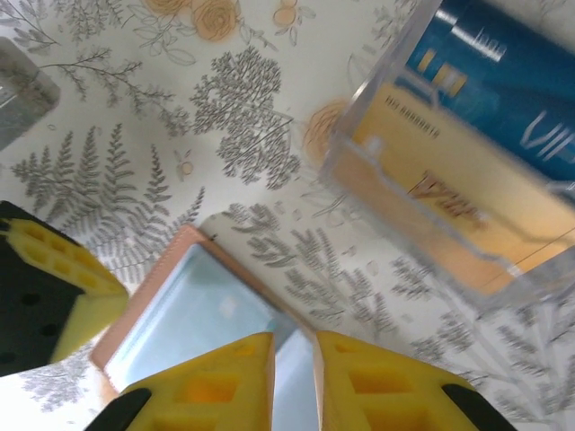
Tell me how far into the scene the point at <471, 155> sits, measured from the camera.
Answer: 12.9 cm
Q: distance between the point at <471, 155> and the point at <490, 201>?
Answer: 1.9 cm
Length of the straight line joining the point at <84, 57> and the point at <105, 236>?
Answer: 12.0 cm
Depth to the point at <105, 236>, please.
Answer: 21.8 cm
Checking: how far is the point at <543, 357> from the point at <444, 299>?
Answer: 4.8 cm
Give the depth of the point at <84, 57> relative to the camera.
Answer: 22.8 cm
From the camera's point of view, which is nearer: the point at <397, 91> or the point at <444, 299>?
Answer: the point at <397, 91>
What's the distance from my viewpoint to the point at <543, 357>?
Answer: 15.8 cm
